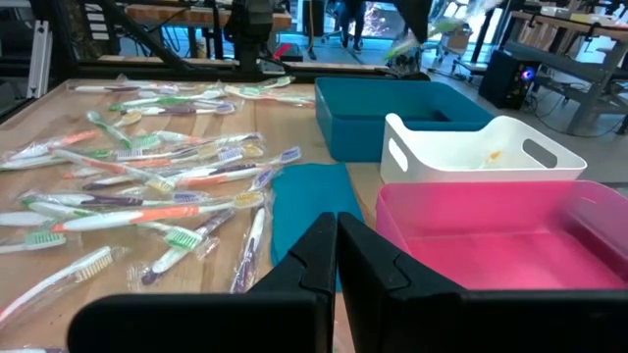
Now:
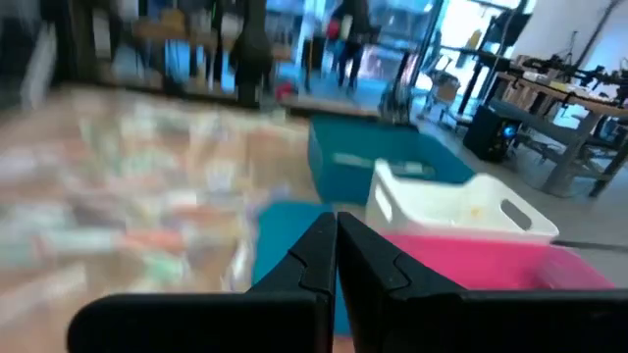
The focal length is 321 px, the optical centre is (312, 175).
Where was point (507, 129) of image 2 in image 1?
[525, 73]
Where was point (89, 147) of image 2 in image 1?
[98, 132]
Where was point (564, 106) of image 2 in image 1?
[588, 39]
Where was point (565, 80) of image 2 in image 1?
[588, 11]
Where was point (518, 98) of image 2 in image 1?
[536, 38]
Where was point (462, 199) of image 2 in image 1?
[481, 143]
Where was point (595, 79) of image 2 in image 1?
[622, 6]
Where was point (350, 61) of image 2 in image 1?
[353, 20]
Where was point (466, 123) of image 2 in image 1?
[481, 71]
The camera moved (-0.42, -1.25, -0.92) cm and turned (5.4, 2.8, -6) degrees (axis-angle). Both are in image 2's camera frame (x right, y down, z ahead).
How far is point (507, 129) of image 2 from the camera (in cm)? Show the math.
Same point in image 1: (525, 73)
Lens distortion: small
Without the rotation = (525, 73) rotated by (-5.4, -2.8, 6) degrees = (506, 129)
Parallax in x = 506 − 507 = -1 px, too small to triangulate
Depth by eye ≈ 333.1 cm
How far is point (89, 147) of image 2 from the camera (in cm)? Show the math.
Same point in image 1: (98, 132)
Lens distortion: small
Without the rotation = (98, 132) rotated by (-5.4, -2.8, 6) degrees = (82, 138)
Parallax in y = 138 − 147 = -9 px, too small to triangulate
Depth by eye ≈ 46.7 cm
